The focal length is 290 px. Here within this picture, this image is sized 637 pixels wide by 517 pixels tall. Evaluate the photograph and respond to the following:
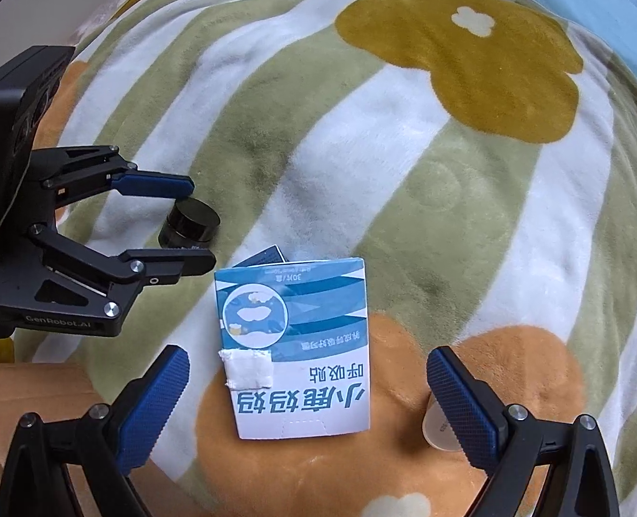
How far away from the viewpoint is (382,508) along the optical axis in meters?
0.113

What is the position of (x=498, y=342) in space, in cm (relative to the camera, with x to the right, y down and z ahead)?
(9.3, 4.2, 12.6)

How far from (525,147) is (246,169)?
0.187m

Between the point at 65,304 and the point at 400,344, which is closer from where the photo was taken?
the point at 65,304

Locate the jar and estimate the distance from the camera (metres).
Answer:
(189, 230), 0.159 metres

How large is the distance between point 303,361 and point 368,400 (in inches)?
1.40

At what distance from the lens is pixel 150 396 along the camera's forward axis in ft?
0.237

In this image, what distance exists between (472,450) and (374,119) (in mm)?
178

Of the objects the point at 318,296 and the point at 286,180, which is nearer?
the point at 318,296

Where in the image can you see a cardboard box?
[34,400]

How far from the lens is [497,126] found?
154 millimetres

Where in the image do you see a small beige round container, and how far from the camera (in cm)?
(441, 428), 11.3 cm

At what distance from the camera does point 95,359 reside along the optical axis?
0.173 m

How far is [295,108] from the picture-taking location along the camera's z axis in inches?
6.83

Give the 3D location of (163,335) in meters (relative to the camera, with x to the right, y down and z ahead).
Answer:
(-0.101, 0.050, 0.167)

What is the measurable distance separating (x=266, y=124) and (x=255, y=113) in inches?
0.49

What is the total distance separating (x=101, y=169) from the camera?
0.130m

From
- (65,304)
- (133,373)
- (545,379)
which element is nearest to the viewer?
(65,304)

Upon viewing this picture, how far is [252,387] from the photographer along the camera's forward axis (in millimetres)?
119

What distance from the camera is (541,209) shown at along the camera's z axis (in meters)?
0.137
